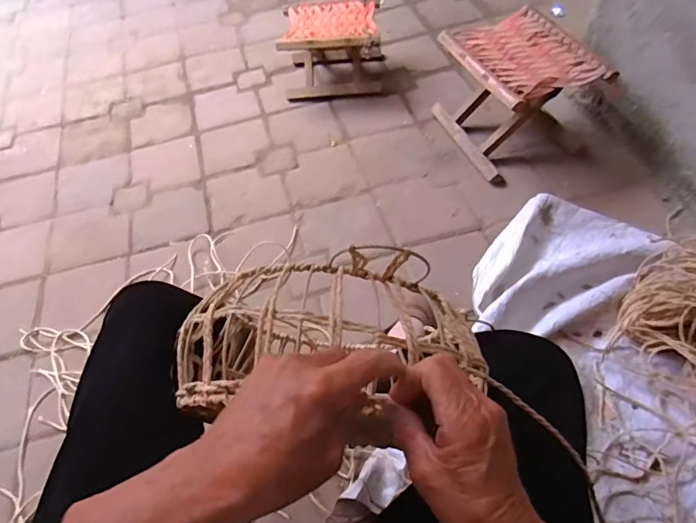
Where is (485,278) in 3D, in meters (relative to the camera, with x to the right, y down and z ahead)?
(0.288, 0.036, 1.041)

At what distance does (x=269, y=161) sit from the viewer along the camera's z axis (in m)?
1.348

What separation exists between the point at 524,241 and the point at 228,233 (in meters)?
0.687

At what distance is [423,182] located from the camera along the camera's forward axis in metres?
1.257

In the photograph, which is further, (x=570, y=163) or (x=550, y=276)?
(x=570, y=163)

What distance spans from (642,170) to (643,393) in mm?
579

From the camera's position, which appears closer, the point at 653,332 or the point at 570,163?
the point at 653,332

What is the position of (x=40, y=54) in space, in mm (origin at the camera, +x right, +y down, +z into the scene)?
(-1151, -774, 1785)

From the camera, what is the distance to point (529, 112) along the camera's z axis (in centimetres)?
120.7

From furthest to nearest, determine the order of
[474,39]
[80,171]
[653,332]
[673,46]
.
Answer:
[80,171] → [474,39] → [673,46] → [653,332]

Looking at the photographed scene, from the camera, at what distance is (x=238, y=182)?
4.256 ft

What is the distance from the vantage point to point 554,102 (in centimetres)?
142.1

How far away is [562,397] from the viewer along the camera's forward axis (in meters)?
0.464

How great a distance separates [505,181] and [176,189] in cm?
85.7

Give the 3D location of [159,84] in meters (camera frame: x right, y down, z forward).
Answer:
(-0.635, -0.595, 1.627)

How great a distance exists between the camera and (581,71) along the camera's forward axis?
1120 mm

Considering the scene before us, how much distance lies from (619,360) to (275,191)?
857mm

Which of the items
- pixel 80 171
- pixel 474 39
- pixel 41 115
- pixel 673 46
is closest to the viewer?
pixel 673 46

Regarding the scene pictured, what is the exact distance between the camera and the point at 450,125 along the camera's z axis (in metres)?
1.357

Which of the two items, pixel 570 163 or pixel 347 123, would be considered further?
pixel 347 123

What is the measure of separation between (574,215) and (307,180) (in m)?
0.646

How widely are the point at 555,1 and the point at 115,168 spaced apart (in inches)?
61.52

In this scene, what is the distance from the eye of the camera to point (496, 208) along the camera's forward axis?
1.206m
